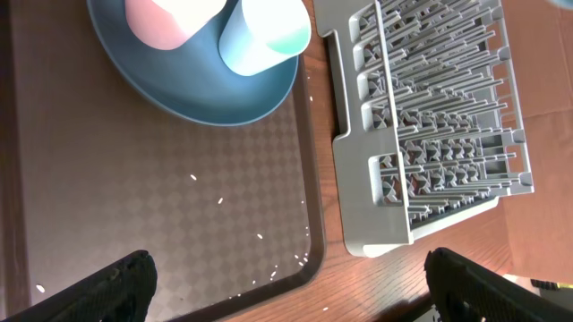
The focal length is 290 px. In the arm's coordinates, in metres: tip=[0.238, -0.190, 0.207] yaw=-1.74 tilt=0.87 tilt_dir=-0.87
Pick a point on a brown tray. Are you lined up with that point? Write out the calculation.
Brown tray: pixel (162, 206)
Going straight down, the gripper lands at: (144, 228)
Gap right in the image ~ 0.015 m
Gap up in the image ~ 0.020 m
Image right, in the arm's axes = (cos(yaw), sin(yaw)) = (cos(-1.74), sin(-1.74)) = (-0.168, -0.986)
Image up, in the arm's axes = (-sin(yaw), cos(yaw)) = (0.986, -0.168)
Move = gap right * image right + gap up * image up = 0.015 * (-0.168, -0.986) + 0.020 * (0.986, -0.168) = (0.017, -0.018) m
Target = tip + move = (0.238, -0.190) + (0.017, -0.018) = (0.255, -0.208) m
Distance to move = sqrt(0.017**2 + (-0.018)**2) = 0.025 m
Lined up (within 0.02 m)? 0.025 >= 0.02, so no
